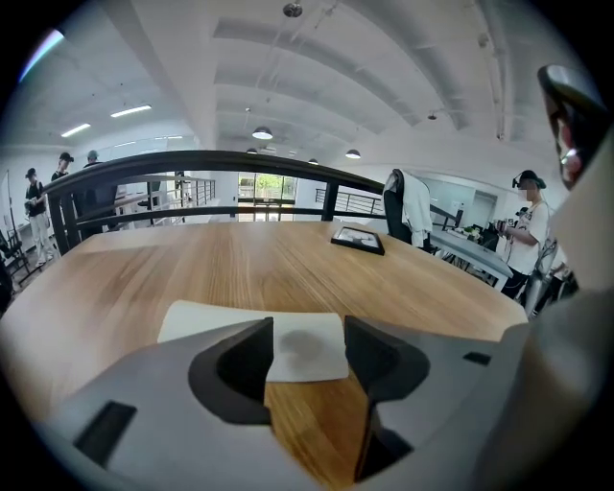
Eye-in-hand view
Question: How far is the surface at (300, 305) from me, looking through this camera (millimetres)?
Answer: Approximately 186 mm

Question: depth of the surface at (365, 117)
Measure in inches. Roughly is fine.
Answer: Approximately 139 in

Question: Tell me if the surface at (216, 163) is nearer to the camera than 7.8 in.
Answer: No

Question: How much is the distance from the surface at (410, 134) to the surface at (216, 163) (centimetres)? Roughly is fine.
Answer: Approximately 570 cm

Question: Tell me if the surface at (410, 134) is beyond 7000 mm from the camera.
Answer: No

